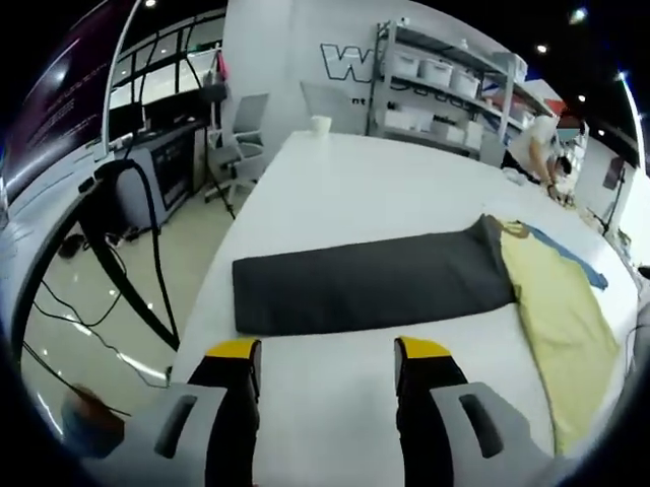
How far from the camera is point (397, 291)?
0.635ft

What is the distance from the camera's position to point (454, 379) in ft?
0.19

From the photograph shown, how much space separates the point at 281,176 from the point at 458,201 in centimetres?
36.6

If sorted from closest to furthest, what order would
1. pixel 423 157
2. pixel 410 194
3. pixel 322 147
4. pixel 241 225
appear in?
pixel 241 225
pixel 410 194
pixel 322 147
pixel 423 157

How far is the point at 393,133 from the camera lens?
2.17 m

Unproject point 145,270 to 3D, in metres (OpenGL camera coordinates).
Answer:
(-1.300, -0.192, -1.112)

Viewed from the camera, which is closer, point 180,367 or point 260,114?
point 180,367

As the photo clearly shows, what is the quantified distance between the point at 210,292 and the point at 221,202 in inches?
75.71

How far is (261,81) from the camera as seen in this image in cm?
170.7

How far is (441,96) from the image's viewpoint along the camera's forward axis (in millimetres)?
1981

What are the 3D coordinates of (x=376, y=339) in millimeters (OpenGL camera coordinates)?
(37, -75, -155)

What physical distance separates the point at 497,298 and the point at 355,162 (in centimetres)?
42.6

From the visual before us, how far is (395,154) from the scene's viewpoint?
24.64 inches

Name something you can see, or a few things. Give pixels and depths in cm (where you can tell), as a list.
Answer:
- white cup [321,123]: 66.7 cm
- shirt [564,315]
- office chair [239,142]: 150.3 cm
- person [533,147]
- dark grey rectangular template [371,284]: 19.9 cm

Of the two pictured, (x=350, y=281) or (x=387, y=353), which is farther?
(x=350, y=281)

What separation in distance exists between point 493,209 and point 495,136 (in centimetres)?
225.6

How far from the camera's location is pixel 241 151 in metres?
1.56

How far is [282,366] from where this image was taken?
0.13 m
